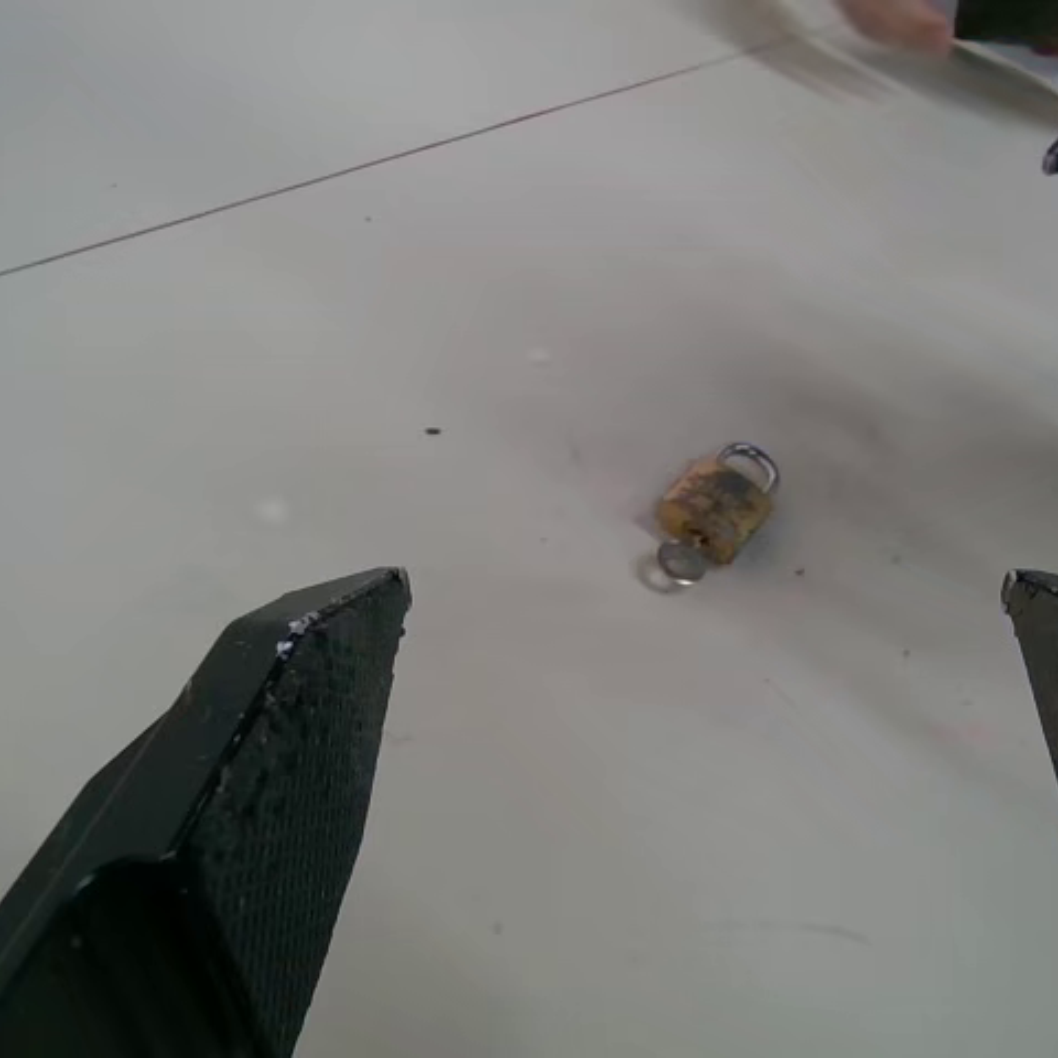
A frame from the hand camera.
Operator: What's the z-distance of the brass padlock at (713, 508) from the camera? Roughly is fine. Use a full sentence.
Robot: From the viewpoint of this photo, the brass padlock at (713, 508) is 0.23 meters away.
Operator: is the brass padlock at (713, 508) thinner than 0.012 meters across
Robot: Nope
